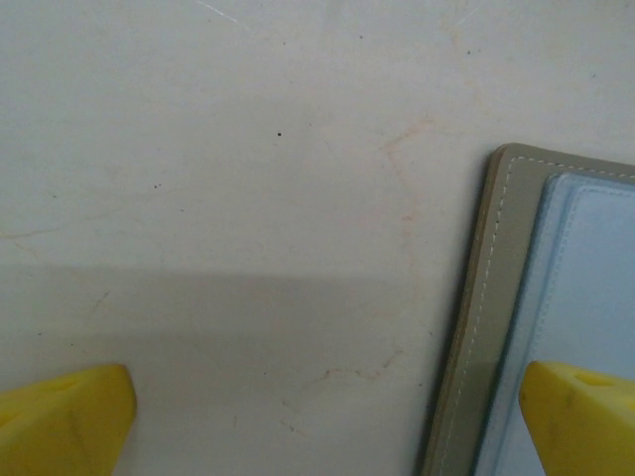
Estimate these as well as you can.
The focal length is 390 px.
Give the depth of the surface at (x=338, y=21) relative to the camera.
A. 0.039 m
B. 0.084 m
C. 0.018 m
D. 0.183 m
B
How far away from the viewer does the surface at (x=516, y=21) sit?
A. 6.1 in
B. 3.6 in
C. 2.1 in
B
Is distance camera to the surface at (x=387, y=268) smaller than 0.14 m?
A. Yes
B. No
A
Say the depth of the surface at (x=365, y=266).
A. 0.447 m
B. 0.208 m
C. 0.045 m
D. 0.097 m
D
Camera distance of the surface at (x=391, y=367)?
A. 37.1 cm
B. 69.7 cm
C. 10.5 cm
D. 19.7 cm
C
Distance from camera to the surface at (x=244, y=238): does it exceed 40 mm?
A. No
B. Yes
B
